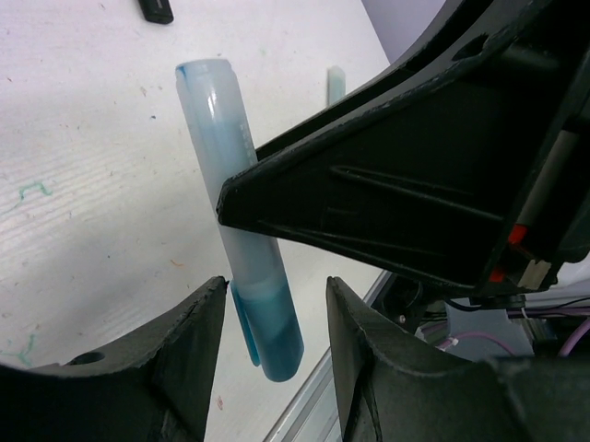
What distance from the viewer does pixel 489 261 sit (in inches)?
3.85

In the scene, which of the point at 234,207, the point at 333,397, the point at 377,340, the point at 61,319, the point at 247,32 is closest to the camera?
the point at 377,340

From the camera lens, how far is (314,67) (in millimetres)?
431

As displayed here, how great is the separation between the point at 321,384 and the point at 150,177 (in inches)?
8.83

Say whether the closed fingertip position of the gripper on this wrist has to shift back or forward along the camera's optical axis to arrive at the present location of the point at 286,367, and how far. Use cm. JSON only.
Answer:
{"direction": "back", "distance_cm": 2.0}

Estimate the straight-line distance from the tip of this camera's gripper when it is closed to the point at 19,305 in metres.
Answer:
0.144

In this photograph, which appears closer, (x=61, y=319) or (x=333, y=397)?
(x=61, y=319)

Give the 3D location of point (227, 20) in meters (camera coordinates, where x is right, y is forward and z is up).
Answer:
(-0.071, 0.343, 0.196)

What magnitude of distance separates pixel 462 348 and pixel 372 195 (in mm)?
496

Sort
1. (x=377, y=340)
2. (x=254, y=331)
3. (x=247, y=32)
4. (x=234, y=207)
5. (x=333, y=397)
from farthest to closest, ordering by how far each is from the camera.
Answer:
1. (x=247, y=32)
2. (x=333, y=397)
3. (x=254, y=331)
4. (x=234, y=207)
5. (x=377, y=340)

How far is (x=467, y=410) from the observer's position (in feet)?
0.132

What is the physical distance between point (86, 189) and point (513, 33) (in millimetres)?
230

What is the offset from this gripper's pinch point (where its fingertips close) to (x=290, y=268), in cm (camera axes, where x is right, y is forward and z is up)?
(-0.1, 17.8, -1.6)

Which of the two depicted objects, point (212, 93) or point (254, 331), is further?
point (254, 331)

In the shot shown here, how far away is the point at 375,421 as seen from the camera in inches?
2.67

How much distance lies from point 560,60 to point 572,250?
4.9 centimetres

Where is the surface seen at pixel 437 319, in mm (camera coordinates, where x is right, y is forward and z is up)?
(193, 506, -136)

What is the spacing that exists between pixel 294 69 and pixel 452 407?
410 mm

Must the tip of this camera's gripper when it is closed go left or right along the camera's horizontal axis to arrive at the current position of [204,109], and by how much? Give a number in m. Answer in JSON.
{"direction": "left", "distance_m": 0.020}

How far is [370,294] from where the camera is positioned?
402 millimetres

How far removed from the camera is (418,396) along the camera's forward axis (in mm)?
48

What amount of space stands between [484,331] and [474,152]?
566mm

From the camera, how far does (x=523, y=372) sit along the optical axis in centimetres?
3.4

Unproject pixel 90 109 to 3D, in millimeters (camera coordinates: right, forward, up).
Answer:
(-138, 233, 75)

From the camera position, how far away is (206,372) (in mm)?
111

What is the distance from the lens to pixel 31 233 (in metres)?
0.195

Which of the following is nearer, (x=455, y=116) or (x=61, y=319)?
(x=455, y=116)
